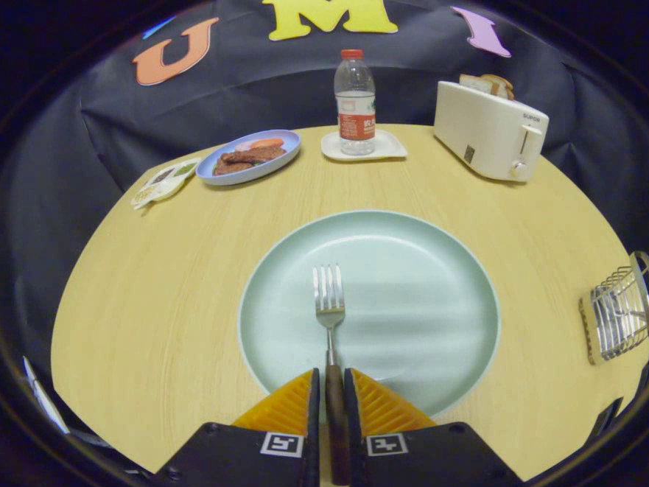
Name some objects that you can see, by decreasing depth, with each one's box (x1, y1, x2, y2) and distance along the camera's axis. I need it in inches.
- blue plate: [196, 130, 301, 186]; 15.7 in
- brown meat: [221, 146, 286, 163]; 13.9 in
- light green plate: [238, 211, 500, 416]; 7.3 in

